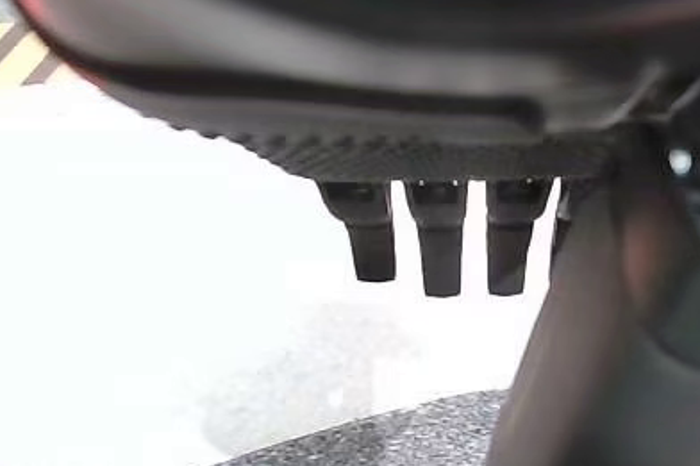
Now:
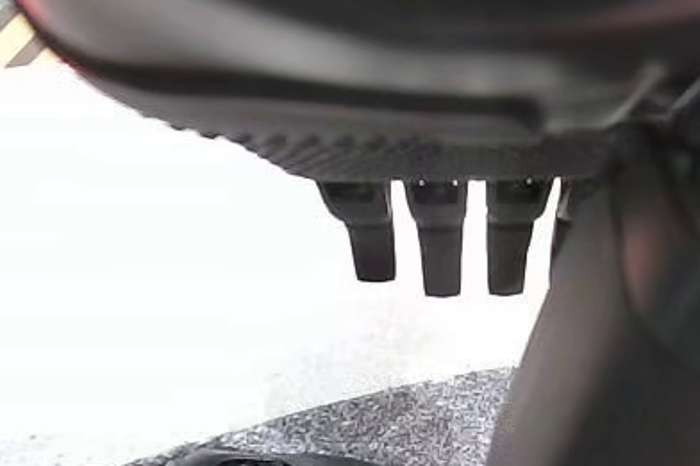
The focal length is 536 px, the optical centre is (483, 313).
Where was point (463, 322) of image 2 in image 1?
[429, 349]
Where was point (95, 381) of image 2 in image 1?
[46, 424]
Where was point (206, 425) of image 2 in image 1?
out of view
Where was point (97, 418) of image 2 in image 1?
[49, 464]
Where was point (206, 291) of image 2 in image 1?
[163, 327]
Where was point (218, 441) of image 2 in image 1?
out of view
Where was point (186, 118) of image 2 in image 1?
on the gripper
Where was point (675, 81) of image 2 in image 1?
on the gripper
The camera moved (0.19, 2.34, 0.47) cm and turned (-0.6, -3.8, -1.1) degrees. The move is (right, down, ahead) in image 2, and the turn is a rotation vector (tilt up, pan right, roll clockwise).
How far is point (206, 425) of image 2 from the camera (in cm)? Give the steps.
In image 1: out of view, so can't triangulate
Depth by eye ≈ 48.7 cm
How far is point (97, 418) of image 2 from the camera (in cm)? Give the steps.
In image 1: (49, 464)
Lens distortion: small
Without the rotation = (49, 464) rotated by (0.6, 3.8, 1.1) degrees = (103, 443)
Parallax in y = 443 - 418 = 25 px
Pixels from centre = 443 - 313 = 130 px
Depth = (focal length · move down - pixels from centre · move ahead) / parallax = (536 · 2.34 - 130 · 0.47) / 25 = (1254.24 - 61.1) / 25 = 1193.14 / 25 = 47.7 cm
